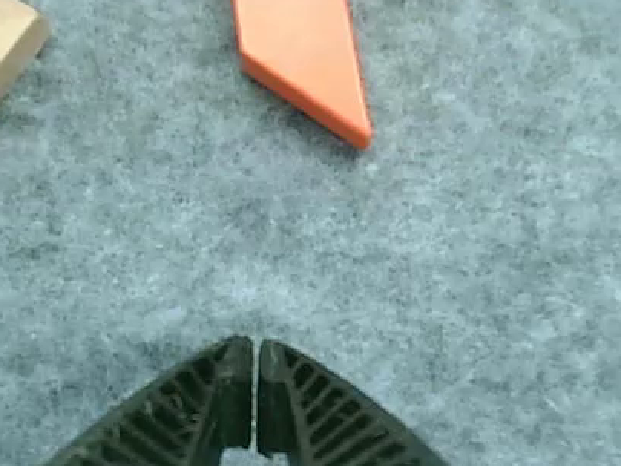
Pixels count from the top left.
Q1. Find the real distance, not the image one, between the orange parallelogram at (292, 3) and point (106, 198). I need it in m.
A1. Straight-line distance, the orange parallelogram at (292, 3) to point (106, 198): 0.060 m.

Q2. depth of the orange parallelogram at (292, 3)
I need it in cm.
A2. The orange parallelogram at (292, 3) lies at roughly 15.5 cm from the camera.

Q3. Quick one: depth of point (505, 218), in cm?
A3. The camera sees point (505, 218) at a depth of 15.0 cm.

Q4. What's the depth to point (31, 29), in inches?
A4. The distance from the camera to point (31, 29) is 6.1 in.

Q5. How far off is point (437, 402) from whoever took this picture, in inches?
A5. From the viewpoint of this photo, point (437, 402) is 5.6 in away.

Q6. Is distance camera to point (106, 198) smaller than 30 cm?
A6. Yes.

